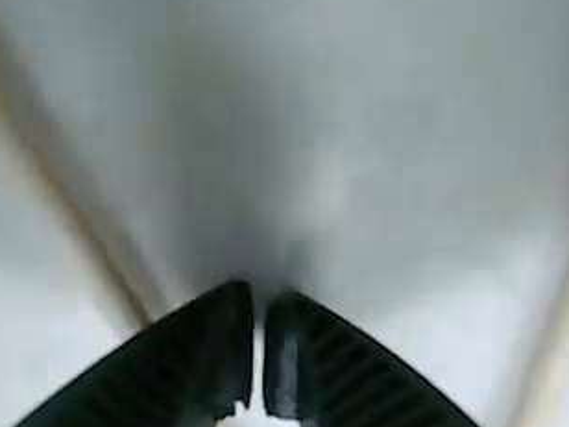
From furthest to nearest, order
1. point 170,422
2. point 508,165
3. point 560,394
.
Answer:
point 560,394 > point 508,165 > point 170,422

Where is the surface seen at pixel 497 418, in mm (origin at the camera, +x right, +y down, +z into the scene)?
(38, 36, 147)

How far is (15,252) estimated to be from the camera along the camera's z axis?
0.13 meters

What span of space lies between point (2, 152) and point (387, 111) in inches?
2.23

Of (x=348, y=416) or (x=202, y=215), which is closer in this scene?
(x=348, y=416)

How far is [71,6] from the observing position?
0.11 meters

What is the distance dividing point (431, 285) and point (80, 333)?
5.8 centimetres

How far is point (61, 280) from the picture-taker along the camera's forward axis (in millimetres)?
135

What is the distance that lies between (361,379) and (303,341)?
0.52 inches

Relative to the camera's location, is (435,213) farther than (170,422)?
Yes

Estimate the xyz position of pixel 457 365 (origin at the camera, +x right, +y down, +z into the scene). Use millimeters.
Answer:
(30, 26, 142)

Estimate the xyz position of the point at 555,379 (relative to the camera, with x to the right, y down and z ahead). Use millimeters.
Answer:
(46, 28, 142)

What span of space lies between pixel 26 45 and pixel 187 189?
3.0 centimetres

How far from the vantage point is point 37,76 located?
0.388ft

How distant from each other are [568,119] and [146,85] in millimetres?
60

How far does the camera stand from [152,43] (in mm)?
115

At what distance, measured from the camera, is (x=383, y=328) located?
0.14 m

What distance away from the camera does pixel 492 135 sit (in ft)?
0.39

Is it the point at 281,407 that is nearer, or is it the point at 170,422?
the point at 170,422

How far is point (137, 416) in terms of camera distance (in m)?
0.10

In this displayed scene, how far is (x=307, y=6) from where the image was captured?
0.11 m

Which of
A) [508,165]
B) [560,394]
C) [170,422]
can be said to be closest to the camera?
[170,422]

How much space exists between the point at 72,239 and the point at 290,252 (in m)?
0.03
